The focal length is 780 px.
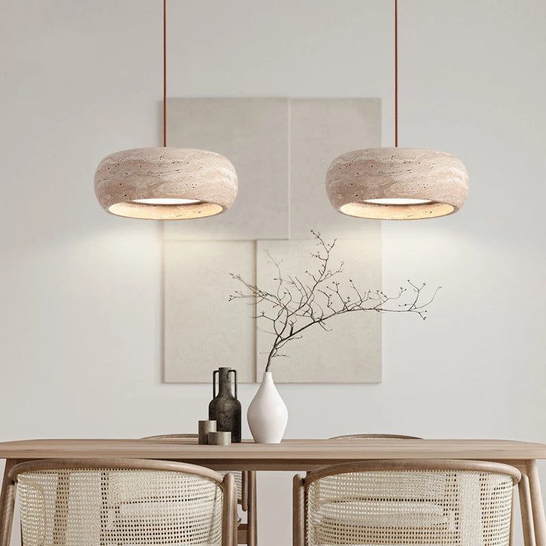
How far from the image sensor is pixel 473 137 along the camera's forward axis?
4039 mm

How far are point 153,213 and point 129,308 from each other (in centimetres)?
119

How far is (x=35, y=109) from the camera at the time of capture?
4.09 meters

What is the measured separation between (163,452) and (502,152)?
8.17 ft

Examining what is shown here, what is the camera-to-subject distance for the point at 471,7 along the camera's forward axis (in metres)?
4.09

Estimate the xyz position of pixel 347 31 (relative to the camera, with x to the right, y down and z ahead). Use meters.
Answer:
(0.39, -1.26, 4.09)

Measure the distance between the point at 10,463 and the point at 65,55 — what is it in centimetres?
236

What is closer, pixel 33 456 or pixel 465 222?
pixel 33 456

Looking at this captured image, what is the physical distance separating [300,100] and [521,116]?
115 cm

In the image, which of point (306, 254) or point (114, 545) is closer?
point (114, 545)

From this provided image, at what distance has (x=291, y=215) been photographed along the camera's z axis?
3998mm

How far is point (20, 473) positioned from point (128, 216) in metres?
1.12

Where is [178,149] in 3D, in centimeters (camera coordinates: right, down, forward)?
(-30, -39, 251)

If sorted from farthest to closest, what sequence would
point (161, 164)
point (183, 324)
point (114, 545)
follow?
1. point (183, 324)
2. point (161, 164)
3. point (114, 545)

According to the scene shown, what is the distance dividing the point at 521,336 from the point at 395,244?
78 cm

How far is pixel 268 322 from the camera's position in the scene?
3938 mm

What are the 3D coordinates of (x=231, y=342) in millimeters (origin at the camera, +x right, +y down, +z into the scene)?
(-211, 351, 3932)

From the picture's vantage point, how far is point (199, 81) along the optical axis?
407 cm

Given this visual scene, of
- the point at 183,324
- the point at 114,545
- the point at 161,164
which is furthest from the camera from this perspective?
the point at 183,324

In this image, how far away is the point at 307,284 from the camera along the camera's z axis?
3.96 metres

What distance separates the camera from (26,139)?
161 inches

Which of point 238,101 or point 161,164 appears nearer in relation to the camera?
point 161,164

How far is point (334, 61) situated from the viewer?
4074 mm
